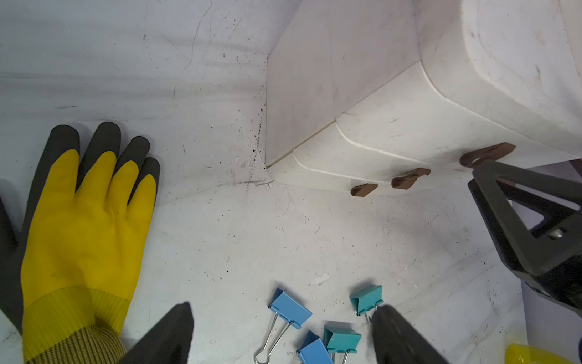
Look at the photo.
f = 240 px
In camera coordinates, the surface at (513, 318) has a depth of 56.2 cm.
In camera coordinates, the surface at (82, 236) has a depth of 21.1 cm.
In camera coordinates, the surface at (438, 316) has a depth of 44.0 cm.
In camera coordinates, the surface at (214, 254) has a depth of 28.1 cm.
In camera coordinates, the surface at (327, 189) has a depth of 36.9 cm.
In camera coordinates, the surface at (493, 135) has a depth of 18.8 cm.
